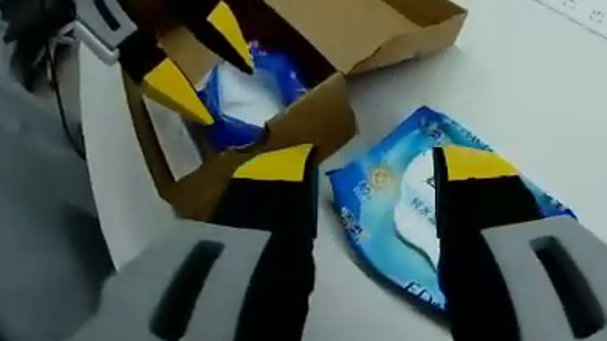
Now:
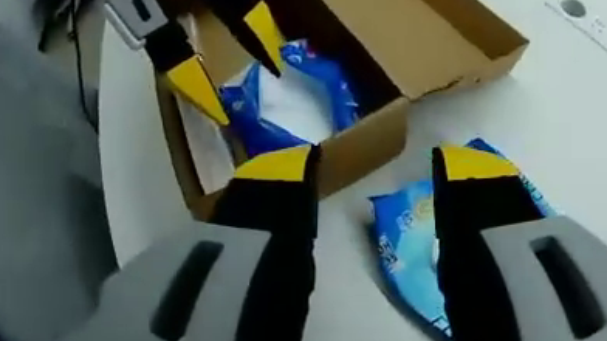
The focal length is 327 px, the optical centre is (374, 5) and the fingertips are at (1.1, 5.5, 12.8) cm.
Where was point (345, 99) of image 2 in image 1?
[295, 87]
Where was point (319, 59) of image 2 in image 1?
[269, 55]
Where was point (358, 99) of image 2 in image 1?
[306, 85]
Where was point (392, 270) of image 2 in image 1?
[359, 241]
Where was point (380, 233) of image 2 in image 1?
[341, 205]
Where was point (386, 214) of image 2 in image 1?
[343, 187]
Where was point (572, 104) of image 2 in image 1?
[519, 64]
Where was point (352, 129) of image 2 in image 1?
[292, 108]
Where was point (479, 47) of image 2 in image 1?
[416, 22]
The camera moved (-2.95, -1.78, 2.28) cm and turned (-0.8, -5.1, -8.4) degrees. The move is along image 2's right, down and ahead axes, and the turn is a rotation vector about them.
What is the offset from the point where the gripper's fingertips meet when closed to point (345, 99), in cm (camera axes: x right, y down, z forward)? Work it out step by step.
Match in image 1: (295, 87)
Lens distortion: too large to triangulate
Estimated depth ≈ 24.4 cm
Right of the camera ≈ -2.2 cm
Down from the camera ≈ 7.3 cm
Offset = (right, down, depth) − fingertips = (-2.2, 7.3, 24.4) − (1.1, 5.5, 12.8) = (-3.3, 1.8, 11.6) cm
If I closed now, would that point be between the fingertips? no
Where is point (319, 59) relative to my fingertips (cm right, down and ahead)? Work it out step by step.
Match in image 1: (269, 55)
Lens distortion: too large to triangulate
Estimated depth ≈ 27.4 cm
Right of the camera = (x − centre x) × depth / focal length = (319 − 374) × 27.4 / 327 = -4.6 cm
Down from the camera = (y − centre y) × depth / focal length = (59 − 5) × 27.4 / 327 = 4.5 cm
Offset = (right, down, depth) − fingertips = (-4.6, 4.5, 27.4) − (1.1, 5.5, 12.8) = (-5.7, -1.0, 14.6) cm
If I closed now, would that point be between the fingertips? no
